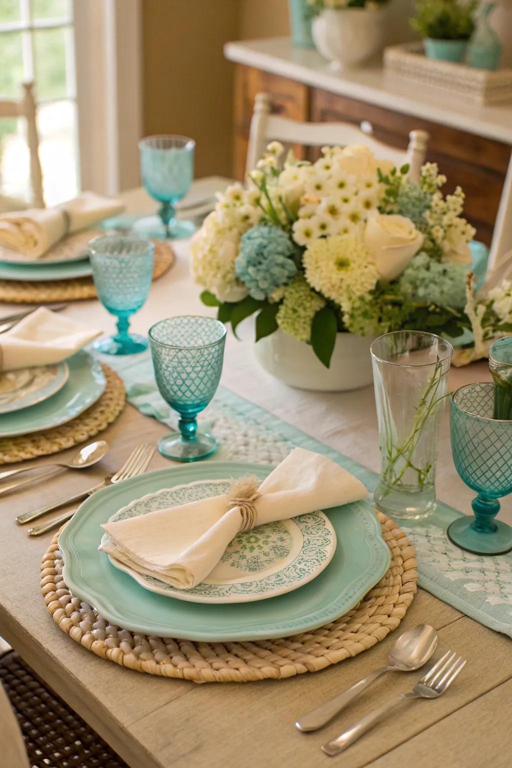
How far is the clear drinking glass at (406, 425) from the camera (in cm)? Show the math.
Edge pixels: (411, 330), (411, 519)
Physical size ≈ 18.2 cm
Apparent size = 519 - 330 = 189 px
Focal length ≈ 1550 px
Depth = focal length × physical size / apparent size = 1550 × 18.2 / 189 = 149.3 cm
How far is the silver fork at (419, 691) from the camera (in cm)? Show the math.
Edge pixels: (330, 756), (462, 657)
Physical size ≈ 13.7 cm
Apparent size = √((462 - 330)² + (756 - 657)²) = 165 px
Depth = focal length × physical size / apparent size = 1550 × 13.7 / 165 = 128.7 cm
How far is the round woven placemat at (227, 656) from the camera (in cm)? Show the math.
Edge pixels: (47, 612), (417, 588)
Physical size ≈ 31.5 cm
Apparent size = √((417 - 47)² + (612 - 588)²) = 371 px
Depth = focal length × physical size / apparent size = 1550 × 31.5 / 371 = 131.6 cm
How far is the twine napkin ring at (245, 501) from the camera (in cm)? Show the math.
Edge pixels: (244, 478), (242, 532)
Physical size ≈ 5.0 cm
Apparent size = √((244 - 242)² + (532 - 478)²) = 54 px
Depth = focal length × physical size / apparent size = 1550 × 5.0 / 54 = 143.5 cm
